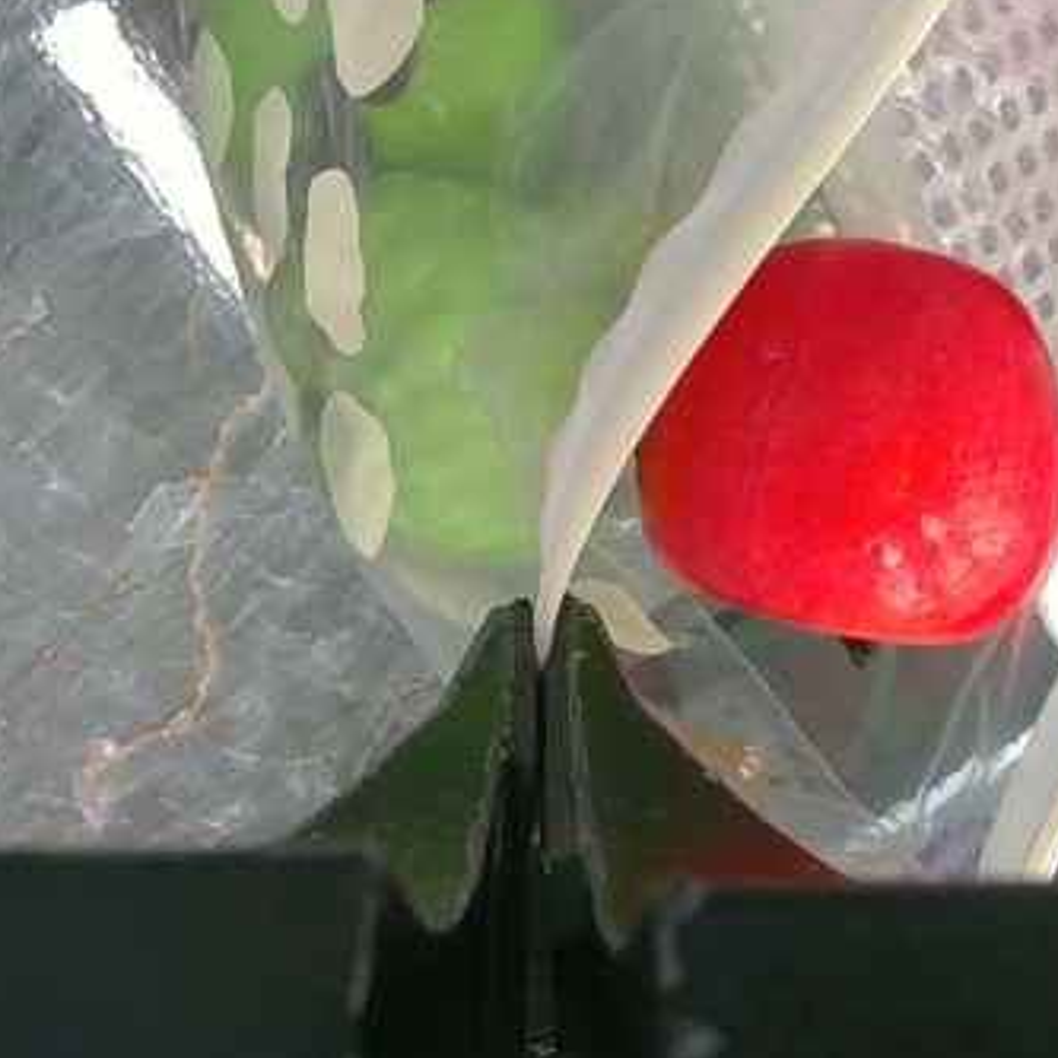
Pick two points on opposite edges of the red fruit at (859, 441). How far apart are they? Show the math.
Actual size ≈ 6.2 cm
Opposite edges: (823, 627), (898, 250)
Size in pixels = √((898 - 823)² + (627 - 250)²) = 384 px
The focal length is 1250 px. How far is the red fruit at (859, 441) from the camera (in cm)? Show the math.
Depth = focal length · actual size / size in pixels = 1250 · 6.2 / 384 = 20.2 cm
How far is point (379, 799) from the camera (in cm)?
8.9
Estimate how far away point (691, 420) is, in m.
0.21
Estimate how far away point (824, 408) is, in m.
0.20
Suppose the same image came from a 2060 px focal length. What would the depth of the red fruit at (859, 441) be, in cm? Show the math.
Depth = focal length · actual size / size in pixels = 2060 · 6.2 / 384 = 33.3 cm
